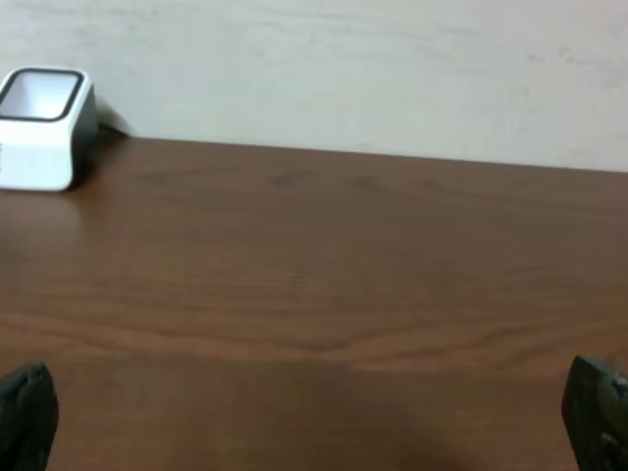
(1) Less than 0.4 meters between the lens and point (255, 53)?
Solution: No
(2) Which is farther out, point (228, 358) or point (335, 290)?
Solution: Point (335, 290)
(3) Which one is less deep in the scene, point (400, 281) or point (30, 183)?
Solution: Point (400, 281)
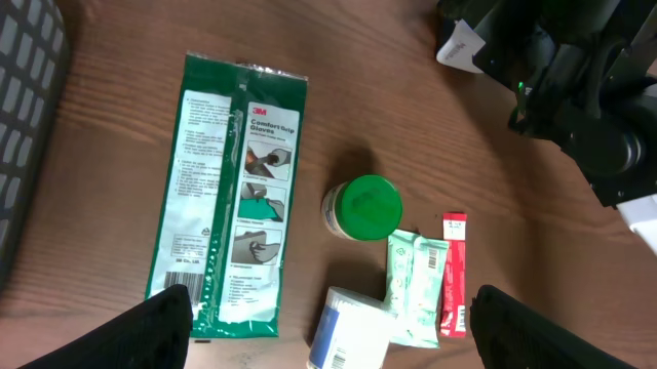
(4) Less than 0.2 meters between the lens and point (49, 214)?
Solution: No
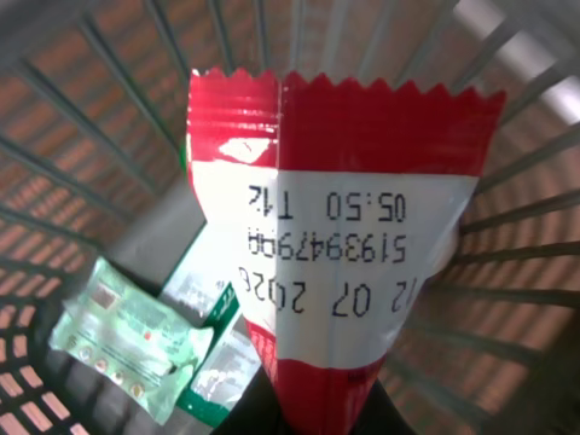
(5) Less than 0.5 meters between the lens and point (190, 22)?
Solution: Yes
